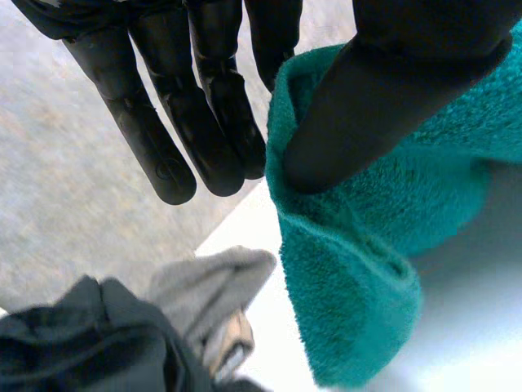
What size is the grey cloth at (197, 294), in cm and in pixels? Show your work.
Physical span ≈ 14.2 cm
Edges: (172, 324), (239, 246)
Apparent span = sqrt((239 - 172)^2 + (324 - 246)^2) = 103 px
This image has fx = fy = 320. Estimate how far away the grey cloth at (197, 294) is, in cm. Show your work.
Depth = focal length * physical span / apparent span = 320 * 14.2 / 103 = 44.1 cm
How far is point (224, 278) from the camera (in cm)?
44.9
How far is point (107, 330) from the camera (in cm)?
31.0
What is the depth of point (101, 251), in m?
0.671
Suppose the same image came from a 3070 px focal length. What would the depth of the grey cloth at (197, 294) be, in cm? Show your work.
Depth = focal length * physical span / apparent span = 3070 * 14.2 / 103 = 423.2 cm
